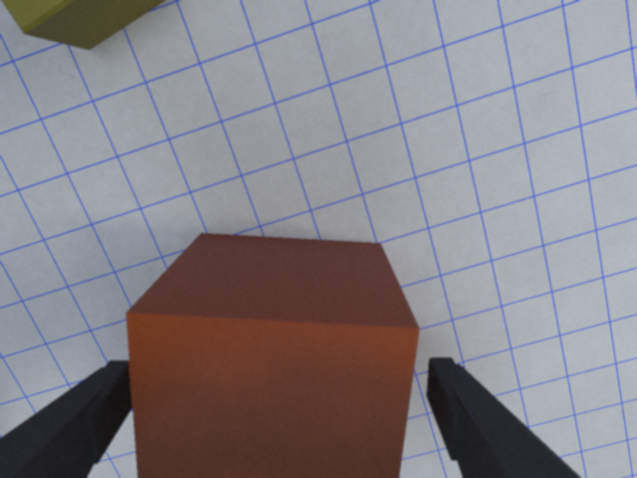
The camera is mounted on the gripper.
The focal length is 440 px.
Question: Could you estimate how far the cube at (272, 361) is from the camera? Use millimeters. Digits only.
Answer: 90

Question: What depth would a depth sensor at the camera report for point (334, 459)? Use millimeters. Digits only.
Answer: 97

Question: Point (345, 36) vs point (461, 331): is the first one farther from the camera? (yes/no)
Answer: no

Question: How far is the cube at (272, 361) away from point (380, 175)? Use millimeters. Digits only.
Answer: 71

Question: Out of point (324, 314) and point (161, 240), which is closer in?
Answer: point (324, 314)

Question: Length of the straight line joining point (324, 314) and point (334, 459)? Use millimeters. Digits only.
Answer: 33

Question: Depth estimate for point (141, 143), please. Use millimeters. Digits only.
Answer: 135

